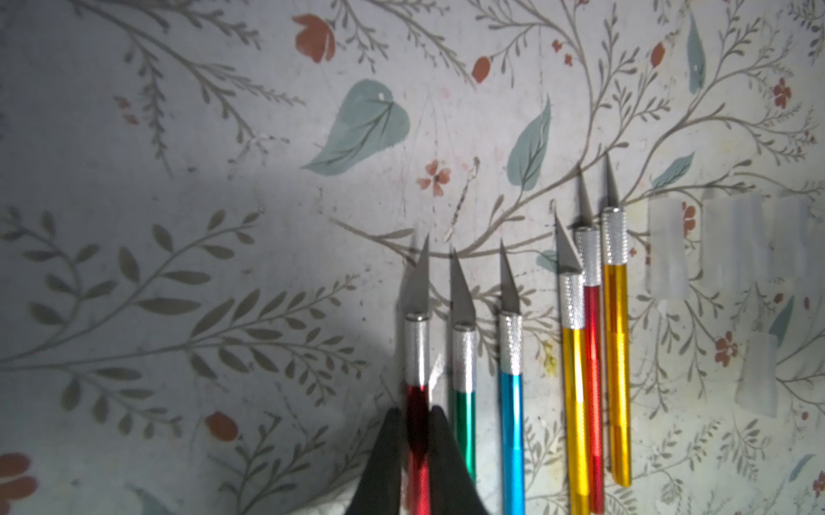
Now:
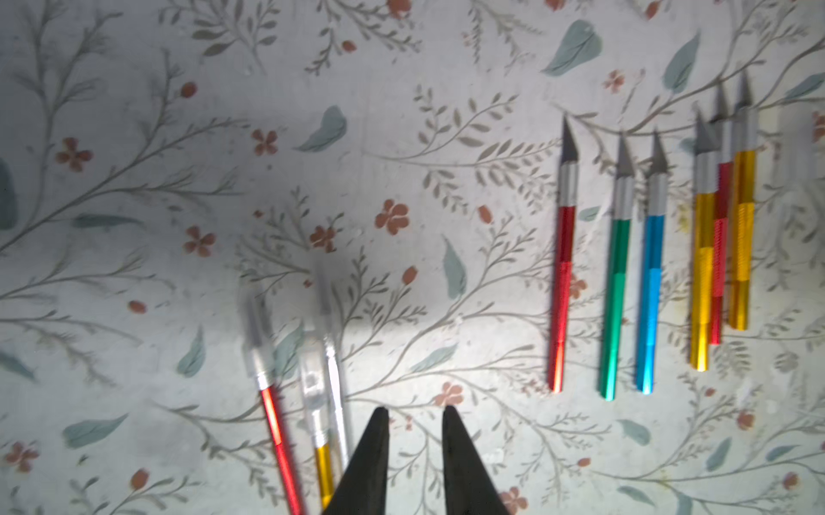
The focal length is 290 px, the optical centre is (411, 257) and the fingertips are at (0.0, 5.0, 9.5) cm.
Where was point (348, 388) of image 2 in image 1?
out of view
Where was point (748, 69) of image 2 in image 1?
[611, 154]
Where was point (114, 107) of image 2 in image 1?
out of view
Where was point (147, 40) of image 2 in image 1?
out of view
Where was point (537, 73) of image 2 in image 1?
[296, 170]
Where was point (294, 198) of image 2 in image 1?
out of view
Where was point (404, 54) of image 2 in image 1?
out of view
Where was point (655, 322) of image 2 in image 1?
[522, 509]
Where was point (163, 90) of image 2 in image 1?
out of view
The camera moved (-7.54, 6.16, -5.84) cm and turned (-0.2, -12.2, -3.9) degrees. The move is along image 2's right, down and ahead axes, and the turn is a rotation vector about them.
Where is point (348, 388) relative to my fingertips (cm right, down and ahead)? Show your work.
In image 1: out of view, so can't triangulate
Estimated depth ≈ 15.1 cm
Right of the camera ≈ -3.3 cm
Down from the camera ≈ 6.4 cm
From the fingertips = (right, down, depth) − fingertips = (-3.3, 6.4, 15.1) − (0.0, 5.0, 9.5) = (-3.3, 1.4, 5.6) cm
Would the fingertips close on that exact spot? no
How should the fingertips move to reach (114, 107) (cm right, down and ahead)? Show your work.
In image 1: out of view, so can't triangulate
Estimated depth ≈ 12.8 cm
Right of the camera ≈ -13.2 cm
Down from the camera ≈ -6.2 cm
From the fingertips = (right, down, depth) − fingertips = (-13.2, -6.2, 12.8) − (0.0, 5.0, 9.5) = (-13.2, -11.2, 3.3) cm
Would the fingertips close on that exact spot? no
